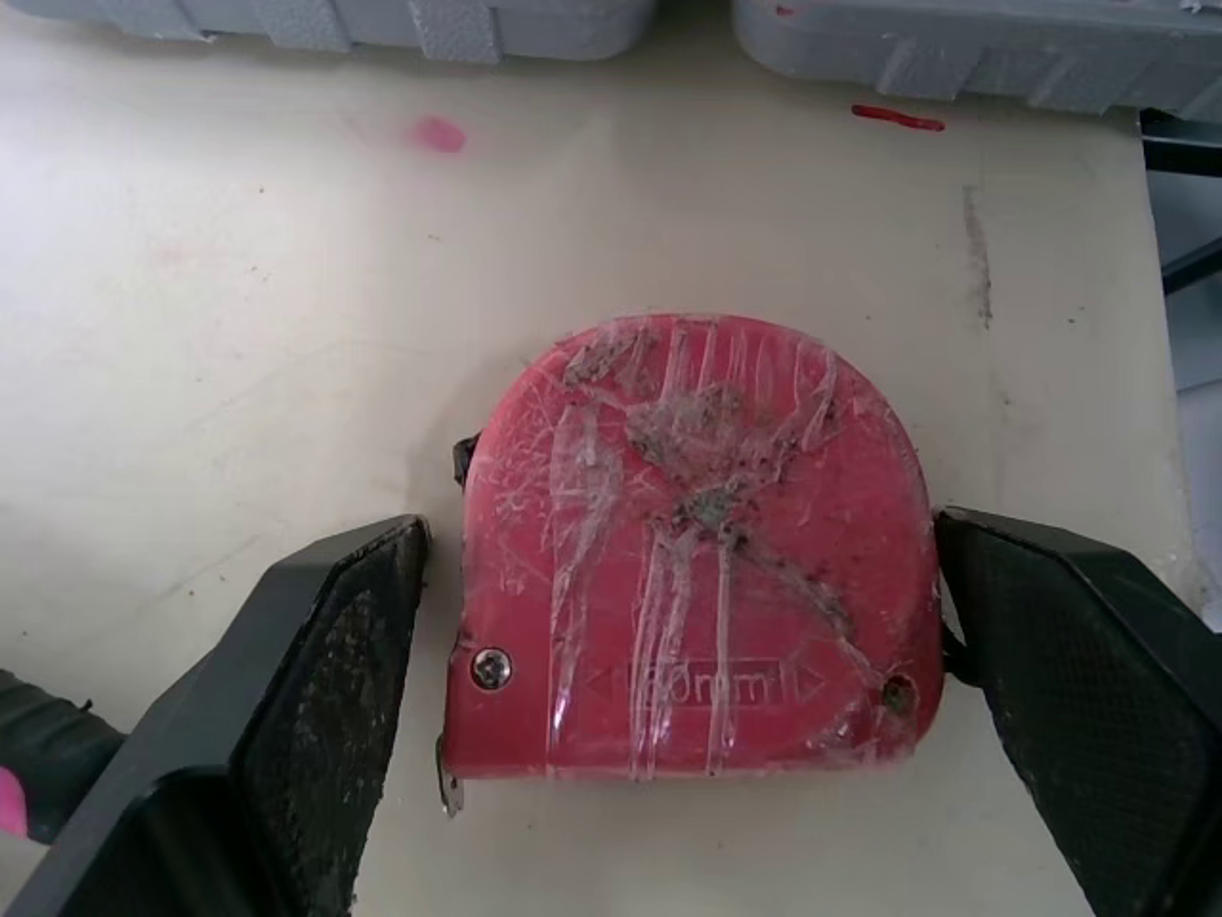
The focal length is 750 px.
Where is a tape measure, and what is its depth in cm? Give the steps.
Location: (697, 554)
Edge pixels: (464, 547), (932, 542)
Apparent size = √((932 − 464)² + (547 − 542)²) = 468 px
True size ≈ 5.4 cm
Depth = focal length × true size / apparent size = 750 × 5.4 / 468 = 8.7 cm
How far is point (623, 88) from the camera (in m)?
0.12
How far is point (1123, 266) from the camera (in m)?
0.12
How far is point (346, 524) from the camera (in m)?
0.10
